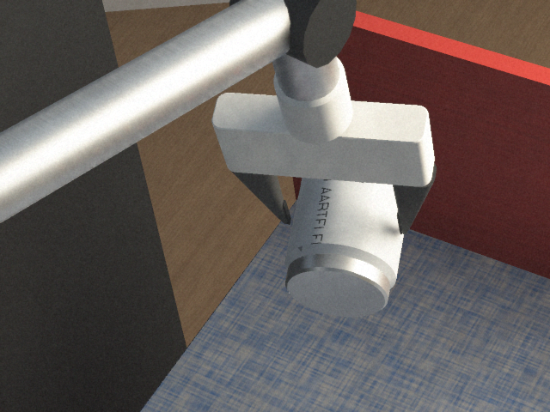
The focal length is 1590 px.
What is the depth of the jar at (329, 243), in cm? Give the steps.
Physical size ~ 8.4 cm
Opposite edges: (289, 237), (400, 256)
Size in the image = sqrt((400 - 289)**2 + (256 - 237)**2) = 113 px
Depth = focal length * physical size / size in the image = 1590 * 8.4 / 113 = 118.2 cm
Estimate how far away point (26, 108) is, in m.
1.655
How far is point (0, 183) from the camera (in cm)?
82.0
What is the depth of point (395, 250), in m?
1.197
